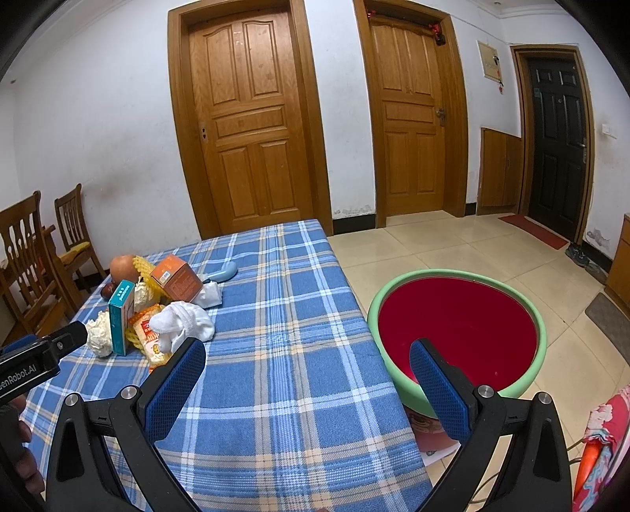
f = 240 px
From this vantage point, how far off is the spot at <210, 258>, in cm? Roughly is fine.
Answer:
The camera is 44 cm from the spot at <210, 258>.
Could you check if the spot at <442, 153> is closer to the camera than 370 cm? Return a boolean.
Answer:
true
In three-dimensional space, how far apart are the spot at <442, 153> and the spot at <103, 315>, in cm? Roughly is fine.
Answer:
Roughly 247 cm.
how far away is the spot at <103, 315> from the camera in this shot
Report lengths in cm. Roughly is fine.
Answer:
About 24 cm.
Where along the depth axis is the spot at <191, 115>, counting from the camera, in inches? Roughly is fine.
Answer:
It's 52 in away.
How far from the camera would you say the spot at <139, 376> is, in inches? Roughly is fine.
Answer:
That's 8 in.
